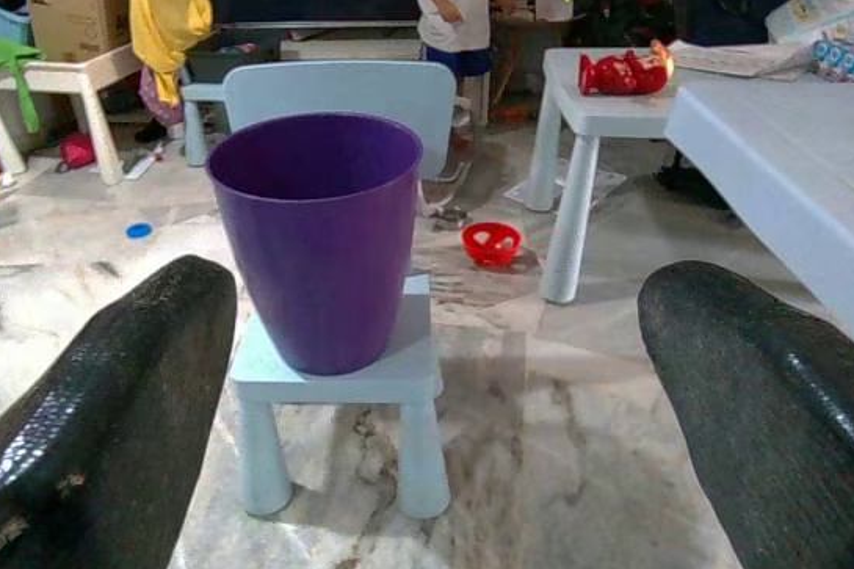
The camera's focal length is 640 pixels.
How long would the purple bin be if I held it up to a ruler in m?
0.375
How wide should I open the fingers to get around the purple bin in m?
0.242
